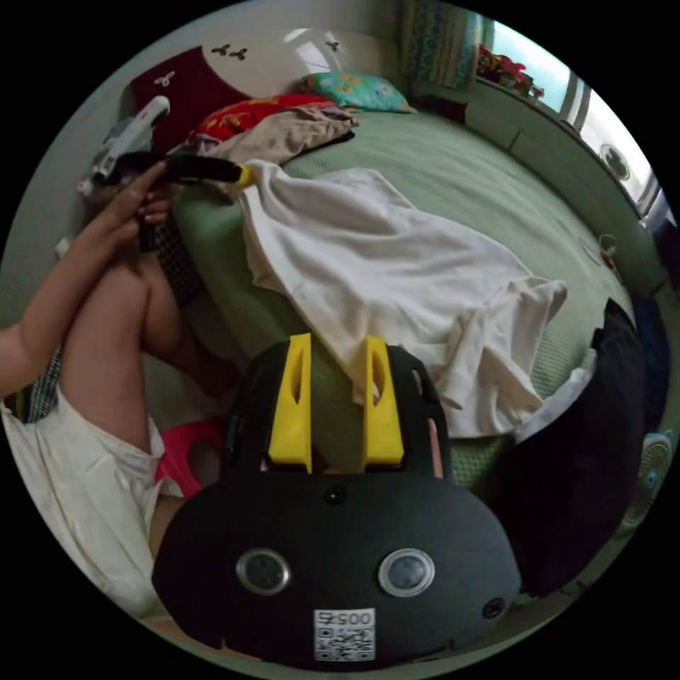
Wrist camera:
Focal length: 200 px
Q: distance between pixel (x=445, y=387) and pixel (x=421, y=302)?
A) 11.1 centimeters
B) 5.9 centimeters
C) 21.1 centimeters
A
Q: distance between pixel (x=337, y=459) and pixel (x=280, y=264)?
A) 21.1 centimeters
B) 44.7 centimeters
A
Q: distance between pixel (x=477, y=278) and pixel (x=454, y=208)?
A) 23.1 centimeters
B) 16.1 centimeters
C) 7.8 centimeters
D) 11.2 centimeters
B
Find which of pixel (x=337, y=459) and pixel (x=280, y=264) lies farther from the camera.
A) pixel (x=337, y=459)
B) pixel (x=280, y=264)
B
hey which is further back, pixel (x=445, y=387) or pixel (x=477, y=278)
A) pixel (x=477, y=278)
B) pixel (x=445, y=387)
A
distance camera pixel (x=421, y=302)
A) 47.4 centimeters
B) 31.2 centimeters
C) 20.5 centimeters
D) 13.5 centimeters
C
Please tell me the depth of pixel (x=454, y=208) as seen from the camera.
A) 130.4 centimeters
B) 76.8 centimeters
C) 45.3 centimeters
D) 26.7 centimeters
D
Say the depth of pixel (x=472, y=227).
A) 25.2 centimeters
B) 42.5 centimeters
A
